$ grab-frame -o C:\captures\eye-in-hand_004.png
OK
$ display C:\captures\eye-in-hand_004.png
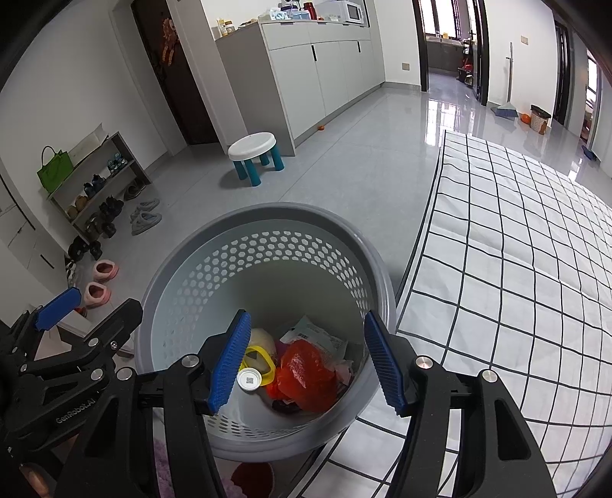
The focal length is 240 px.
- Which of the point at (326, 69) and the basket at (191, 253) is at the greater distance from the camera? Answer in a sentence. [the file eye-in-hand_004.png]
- Between the point at (326, 69) and the basket at (191, 253), the one lying at greater depth is the point at (326, 69).
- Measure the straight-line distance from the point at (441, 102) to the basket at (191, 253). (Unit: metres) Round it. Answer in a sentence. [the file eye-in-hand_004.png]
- The distance separating the point at (441, 102) and the basket at (191, 253) is roughly 2.66m.
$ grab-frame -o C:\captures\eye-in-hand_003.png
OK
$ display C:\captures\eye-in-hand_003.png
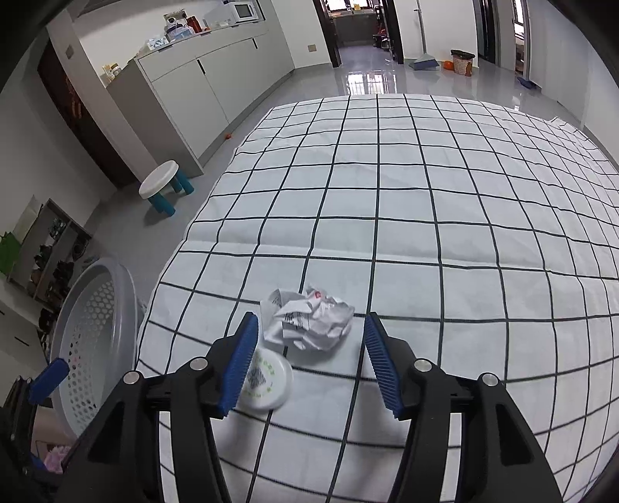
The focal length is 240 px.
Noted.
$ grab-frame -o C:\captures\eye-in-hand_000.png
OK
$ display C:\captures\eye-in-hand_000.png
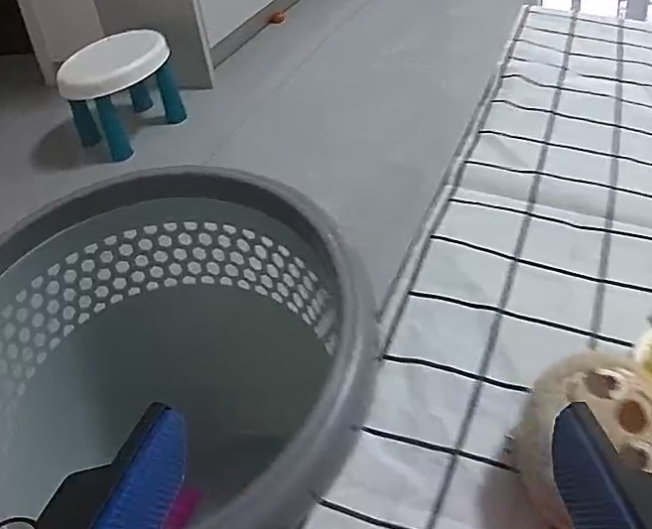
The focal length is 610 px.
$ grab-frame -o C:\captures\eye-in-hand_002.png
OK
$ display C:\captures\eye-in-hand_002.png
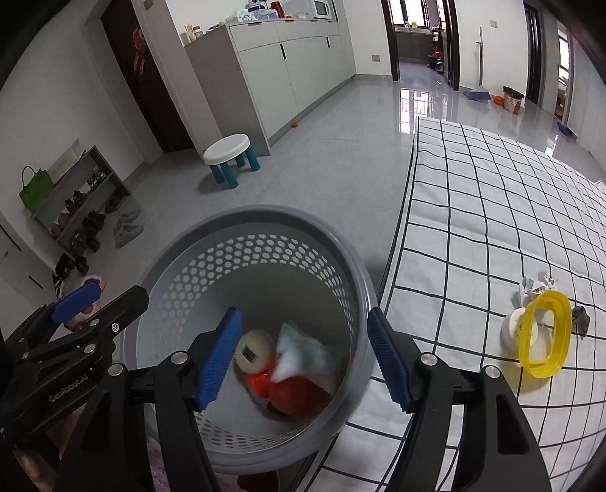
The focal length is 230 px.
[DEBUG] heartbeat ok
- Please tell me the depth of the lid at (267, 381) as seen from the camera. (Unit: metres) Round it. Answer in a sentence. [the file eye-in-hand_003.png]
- The distance between the camera and the lid at (267, 381) comes out to 0.12m.
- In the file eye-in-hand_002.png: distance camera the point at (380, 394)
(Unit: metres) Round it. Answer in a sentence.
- The point at (380, 394) sits 0.14m from the camera.
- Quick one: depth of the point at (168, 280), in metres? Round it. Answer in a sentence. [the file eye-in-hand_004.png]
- The point at (168, 280) has a depth from the camera of 0.25m.
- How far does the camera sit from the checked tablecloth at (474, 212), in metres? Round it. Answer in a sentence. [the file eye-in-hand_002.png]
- The checked tablecloth at (474, 212) lies at roughly 0.21m from the camera.
